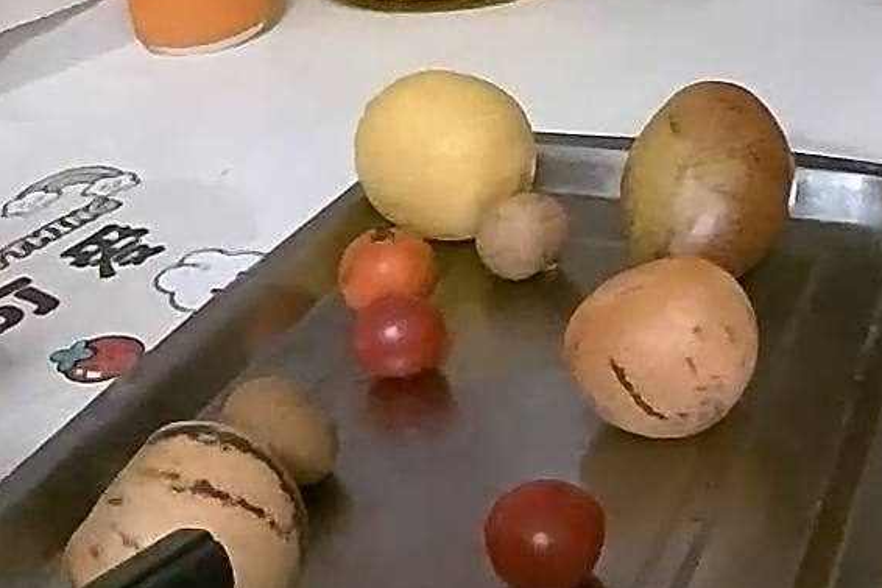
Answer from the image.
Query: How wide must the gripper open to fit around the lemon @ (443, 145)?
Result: roughly 0.056 metres
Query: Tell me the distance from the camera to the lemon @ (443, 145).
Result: roughly 0.359 metres
